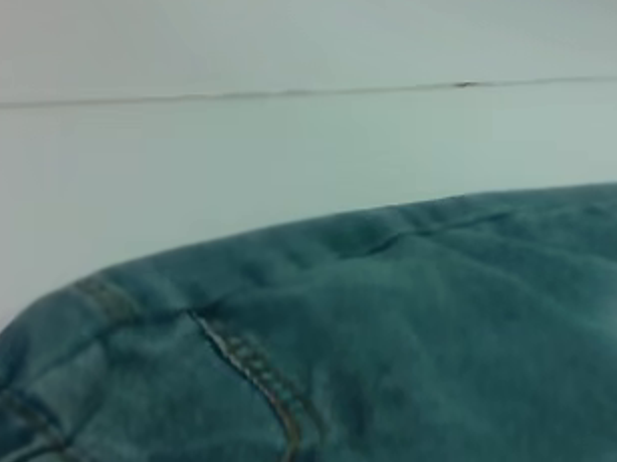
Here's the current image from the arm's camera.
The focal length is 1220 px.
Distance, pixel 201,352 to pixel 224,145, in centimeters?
16.5 cm
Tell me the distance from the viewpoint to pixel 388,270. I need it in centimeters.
42.1 cm
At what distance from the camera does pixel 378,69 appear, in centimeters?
62.7 cm
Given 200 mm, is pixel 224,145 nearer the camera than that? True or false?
False
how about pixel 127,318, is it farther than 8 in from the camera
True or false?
True
